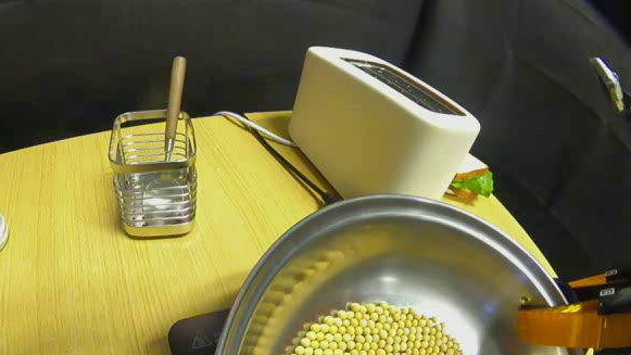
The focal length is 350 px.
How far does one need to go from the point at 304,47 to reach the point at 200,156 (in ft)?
1.246

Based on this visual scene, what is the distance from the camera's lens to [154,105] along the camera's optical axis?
0.564 meters

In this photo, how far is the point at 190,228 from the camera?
0.316m

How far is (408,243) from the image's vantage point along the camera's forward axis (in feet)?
0.818

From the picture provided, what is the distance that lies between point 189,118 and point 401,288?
0.871 ft

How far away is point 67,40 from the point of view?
0.406 metres

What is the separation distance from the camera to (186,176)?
0.287 meters

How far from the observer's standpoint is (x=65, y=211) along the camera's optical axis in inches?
11.98

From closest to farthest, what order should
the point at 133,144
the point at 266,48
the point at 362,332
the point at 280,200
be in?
the point at 362,332 < the point at 133,144 < the point at 280,200 < the point at 266,48

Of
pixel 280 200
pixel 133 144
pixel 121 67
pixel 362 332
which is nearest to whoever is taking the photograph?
pixel 362 332

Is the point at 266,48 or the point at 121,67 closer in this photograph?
the point at 121,67

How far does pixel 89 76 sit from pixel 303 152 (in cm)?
36.4

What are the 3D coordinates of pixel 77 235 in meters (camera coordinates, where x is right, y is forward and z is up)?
(-0.234, 0.282, -0.059)

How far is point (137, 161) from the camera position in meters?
0.318

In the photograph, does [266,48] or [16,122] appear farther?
[266,48]

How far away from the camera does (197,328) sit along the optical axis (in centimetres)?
18.9

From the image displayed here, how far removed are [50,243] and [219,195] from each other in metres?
0.197

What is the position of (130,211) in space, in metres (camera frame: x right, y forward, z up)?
(-0.168, 0.285, -0.032)

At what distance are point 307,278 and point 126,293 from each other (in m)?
0.167

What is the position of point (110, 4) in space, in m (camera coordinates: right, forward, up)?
(-0.263, 0.415, 0.327)

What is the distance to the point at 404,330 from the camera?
9.25 inches

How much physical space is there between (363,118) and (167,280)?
26.8cm

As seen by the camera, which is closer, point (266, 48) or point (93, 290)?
point (93, 290)
